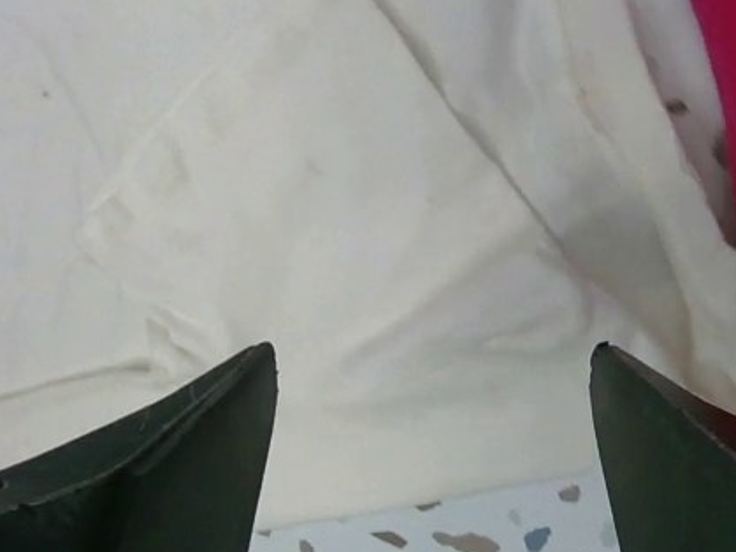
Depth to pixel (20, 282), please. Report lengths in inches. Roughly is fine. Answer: roughly 15 inches
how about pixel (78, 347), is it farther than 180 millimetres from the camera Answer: yep
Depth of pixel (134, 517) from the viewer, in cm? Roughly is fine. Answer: roughly 8 centimetres
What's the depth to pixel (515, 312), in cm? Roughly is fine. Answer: roughly 27 centimetres
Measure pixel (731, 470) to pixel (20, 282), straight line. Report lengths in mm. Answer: roughly 374 millimetres
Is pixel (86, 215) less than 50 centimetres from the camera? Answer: yep
